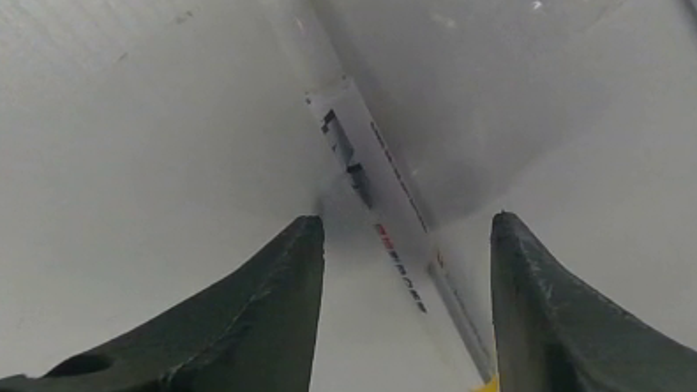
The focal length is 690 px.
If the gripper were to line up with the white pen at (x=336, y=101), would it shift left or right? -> left
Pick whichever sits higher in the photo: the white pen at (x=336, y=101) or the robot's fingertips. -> the white pen at (x=336, y=101)
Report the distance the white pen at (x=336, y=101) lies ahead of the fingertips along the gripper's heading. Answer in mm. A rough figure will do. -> about 10 millimeters
